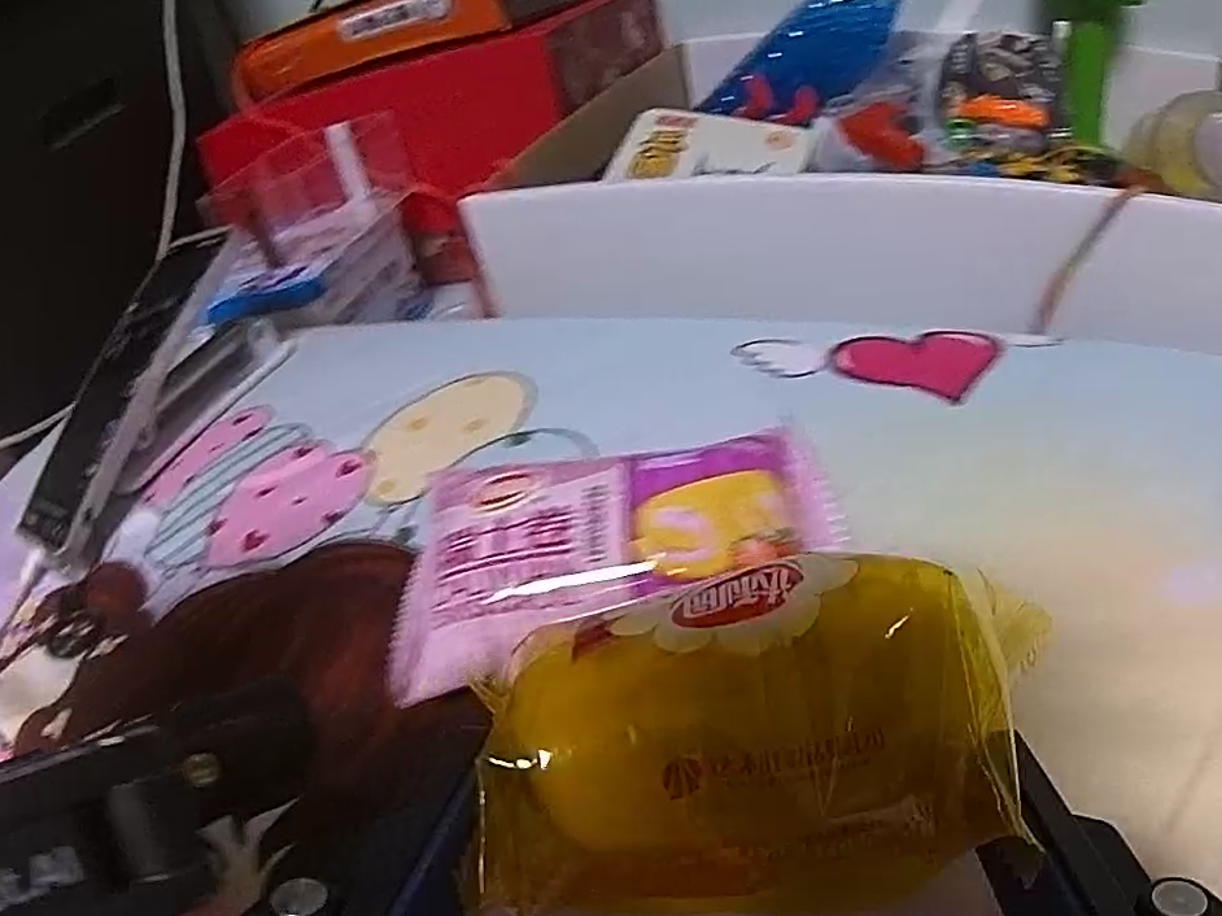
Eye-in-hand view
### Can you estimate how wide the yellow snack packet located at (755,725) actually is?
About 49 millimeters.

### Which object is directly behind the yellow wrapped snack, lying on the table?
A pink and purple packet is lying on the table behind the yellow wrapped snack.

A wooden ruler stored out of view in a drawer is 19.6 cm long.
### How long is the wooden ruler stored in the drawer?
The wooden ruler is 19.6 cm long.

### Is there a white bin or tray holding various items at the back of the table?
Yes, a white container with assorted items stands at the back.

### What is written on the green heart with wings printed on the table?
The heart is pink, with no writing.

